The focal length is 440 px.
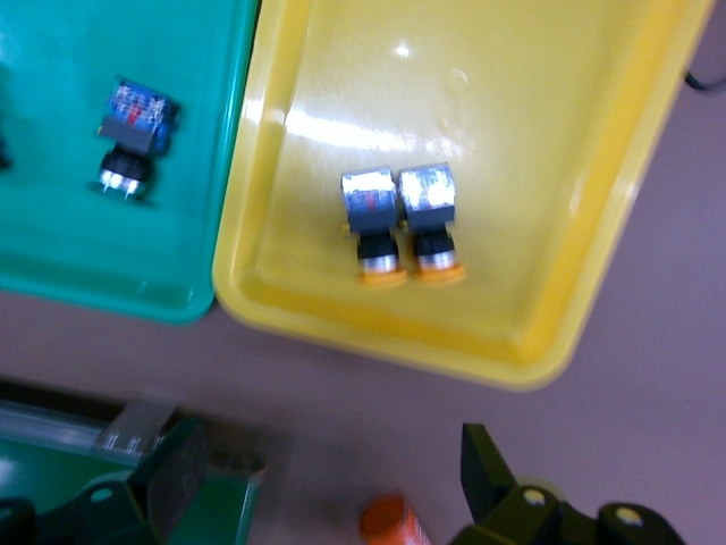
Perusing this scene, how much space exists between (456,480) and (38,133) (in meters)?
0.424

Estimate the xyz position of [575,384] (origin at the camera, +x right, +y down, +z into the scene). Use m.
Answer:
(0.172, 0.090, 0.357)

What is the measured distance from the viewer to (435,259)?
0.301m

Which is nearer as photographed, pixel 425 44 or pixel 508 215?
pixel 425 44

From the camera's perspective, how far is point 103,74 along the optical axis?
302 millimetres

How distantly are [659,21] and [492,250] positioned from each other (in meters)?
0.184

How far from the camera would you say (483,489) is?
119mm

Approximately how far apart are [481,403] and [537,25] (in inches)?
11.18

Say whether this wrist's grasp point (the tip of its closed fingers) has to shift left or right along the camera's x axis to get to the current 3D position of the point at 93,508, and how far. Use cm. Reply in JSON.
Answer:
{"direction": "left", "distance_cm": 5.2}

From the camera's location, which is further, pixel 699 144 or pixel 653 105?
pixel 699 144

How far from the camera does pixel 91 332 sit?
0.344m

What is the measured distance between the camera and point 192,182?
12.57 inches

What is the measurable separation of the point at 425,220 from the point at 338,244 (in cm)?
7.0

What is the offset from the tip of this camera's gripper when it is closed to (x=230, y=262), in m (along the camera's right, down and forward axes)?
(-0.083, -0.068, 0.142)

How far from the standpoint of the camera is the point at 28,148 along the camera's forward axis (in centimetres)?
31.3

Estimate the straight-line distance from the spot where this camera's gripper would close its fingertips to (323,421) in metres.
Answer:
0.209

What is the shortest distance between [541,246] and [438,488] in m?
0.223

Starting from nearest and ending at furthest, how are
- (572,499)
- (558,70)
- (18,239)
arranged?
1. (558,70)
2. (18,239)
3. (572,499)

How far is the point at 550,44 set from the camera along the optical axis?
29.9cm

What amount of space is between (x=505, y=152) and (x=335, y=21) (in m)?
0.149

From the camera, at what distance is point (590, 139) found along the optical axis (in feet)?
1.025

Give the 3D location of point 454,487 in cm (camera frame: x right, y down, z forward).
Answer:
(7.7, 18.5, 37.8)

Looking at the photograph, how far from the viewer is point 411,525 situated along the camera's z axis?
0.354 meters

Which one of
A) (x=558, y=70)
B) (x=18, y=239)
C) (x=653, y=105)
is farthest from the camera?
(x=18, y=239)

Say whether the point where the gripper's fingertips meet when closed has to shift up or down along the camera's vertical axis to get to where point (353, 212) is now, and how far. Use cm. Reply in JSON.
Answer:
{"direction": "up", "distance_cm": 10.0}

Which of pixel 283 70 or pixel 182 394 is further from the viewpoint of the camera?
pixel 182 394

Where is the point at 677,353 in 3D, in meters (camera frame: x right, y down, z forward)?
(0.253, 0.064, 0.352)
